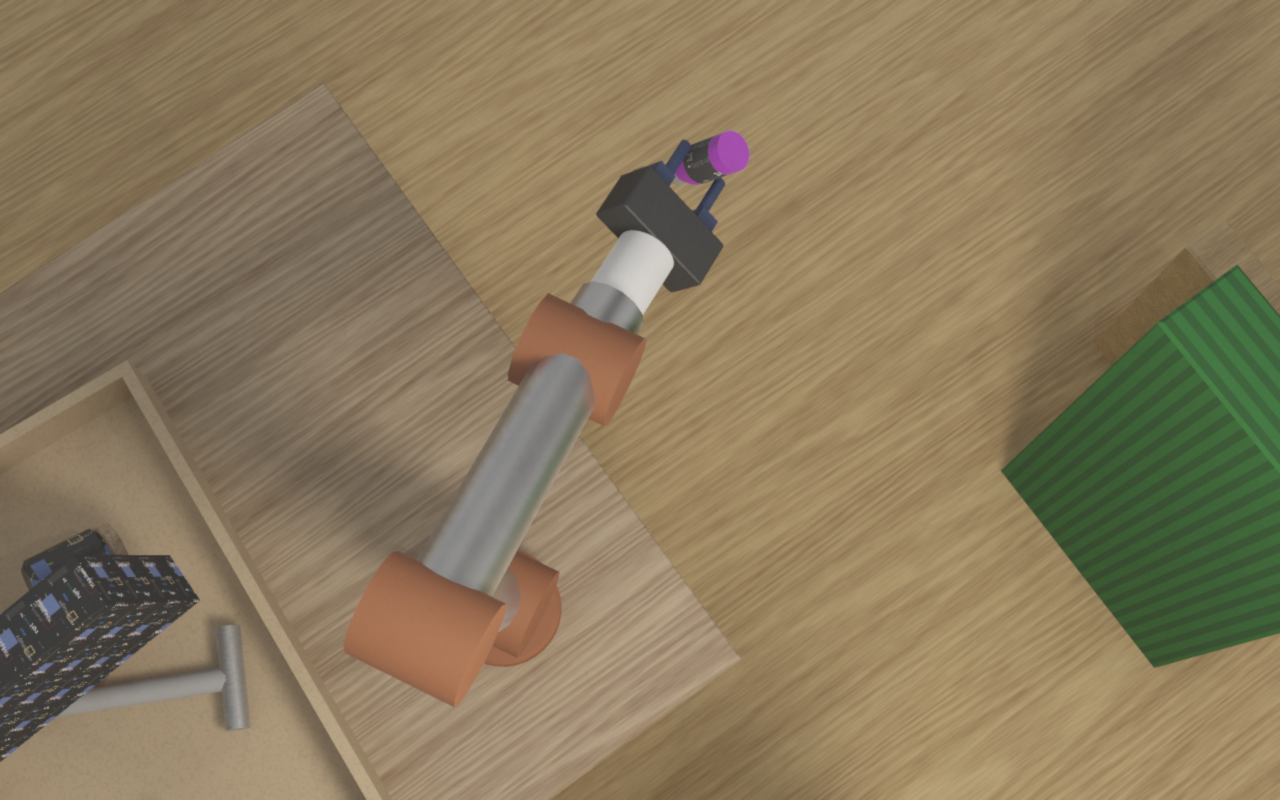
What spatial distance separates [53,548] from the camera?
1.83 meters

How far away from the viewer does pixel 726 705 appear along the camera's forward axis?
2492 millimetres

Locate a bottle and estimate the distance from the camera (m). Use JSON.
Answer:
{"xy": [713, 159], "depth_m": 1.788}

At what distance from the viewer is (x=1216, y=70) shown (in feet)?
8.89

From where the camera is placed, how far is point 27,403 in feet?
6.46

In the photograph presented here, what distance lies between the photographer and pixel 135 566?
1.73 meters

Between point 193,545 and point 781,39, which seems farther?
point 781,39

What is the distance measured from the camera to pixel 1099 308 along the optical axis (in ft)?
8.61

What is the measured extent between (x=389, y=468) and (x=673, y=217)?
0.45 metres

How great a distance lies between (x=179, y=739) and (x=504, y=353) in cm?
54.7

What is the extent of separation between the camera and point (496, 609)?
1.45 metres

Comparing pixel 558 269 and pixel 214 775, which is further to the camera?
pixel 558 269

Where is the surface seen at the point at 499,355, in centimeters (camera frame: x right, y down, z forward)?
(-15.9, -5.0, 198.0)

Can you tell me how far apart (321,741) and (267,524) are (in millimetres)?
246

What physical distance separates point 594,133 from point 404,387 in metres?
0.84

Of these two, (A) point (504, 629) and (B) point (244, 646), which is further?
(B) point (244, 646)

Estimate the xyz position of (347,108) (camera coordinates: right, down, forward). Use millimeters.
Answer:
(-450, -449, 2699)

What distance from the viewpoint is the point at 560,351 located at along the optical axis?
5.431 feet
